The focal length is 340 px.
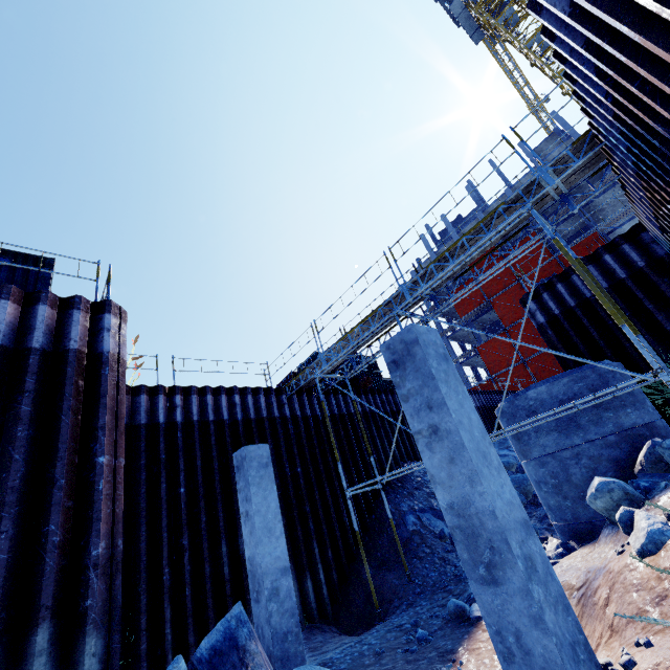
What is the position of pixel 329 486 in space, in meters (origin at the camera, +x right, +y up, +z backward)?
(-0.22, -5.70, -12.62)

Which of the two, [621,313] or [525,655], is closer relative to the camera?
[525,655]

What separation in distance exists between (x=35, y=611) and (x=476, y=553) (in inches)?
215

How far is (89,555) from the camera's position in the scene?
4.79 meters

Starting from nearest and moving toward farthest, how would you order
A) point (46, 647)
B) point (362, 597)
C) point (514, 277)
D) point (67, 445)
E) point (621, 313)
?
point (46, 647) < point (67, 445) < point (621, 313) < point (362, 597) < point (514, 277)

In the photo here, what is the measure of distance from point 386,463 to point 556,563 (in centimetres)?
854

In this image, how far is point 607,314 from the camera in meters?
10.4

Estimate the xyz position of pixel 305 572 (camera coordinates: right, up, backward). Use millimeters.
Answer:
(-921, -7316, -10336)

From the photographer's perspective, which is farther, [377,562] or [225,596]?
[377,562]

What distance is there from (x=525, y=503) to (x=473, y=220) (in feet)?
132

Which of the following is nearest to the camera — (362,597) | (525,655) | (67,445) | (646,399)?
(525,655)

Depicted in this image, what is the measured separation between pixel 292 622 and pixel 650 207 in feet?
36.1

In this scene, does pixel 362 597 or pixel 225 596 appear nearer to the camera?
pixel 225 596

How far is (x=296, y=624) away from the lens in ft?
20.3

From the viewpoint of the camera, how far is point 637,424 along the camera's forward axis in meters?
7.49

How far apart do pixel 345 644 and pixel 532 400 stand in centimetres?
737

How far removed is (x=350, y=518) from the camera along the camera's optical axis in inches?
488

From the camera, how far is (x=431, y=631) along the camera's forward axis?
22.5 feet

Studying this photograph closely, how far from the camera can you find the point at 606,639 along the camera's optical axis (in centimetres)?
382

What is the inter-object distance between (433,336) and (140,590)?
9.04m

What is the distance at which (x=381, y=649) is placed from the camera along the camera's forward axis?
6871 millimetres

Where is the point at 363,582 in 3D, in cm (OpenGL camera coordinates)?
(93, -799, -1081)

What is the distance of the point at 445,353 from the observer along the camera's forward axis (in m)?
4.50
